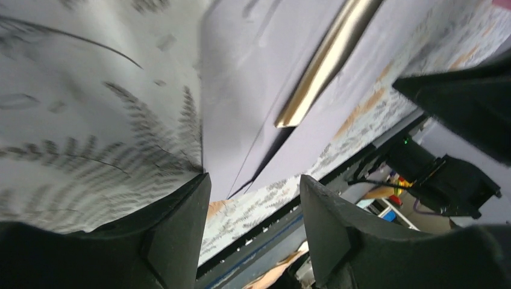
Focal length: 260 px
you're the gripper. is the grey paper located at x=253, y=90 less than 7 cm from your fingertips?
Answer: Yes
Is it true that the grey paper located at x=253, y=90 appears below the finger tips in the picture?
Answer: No
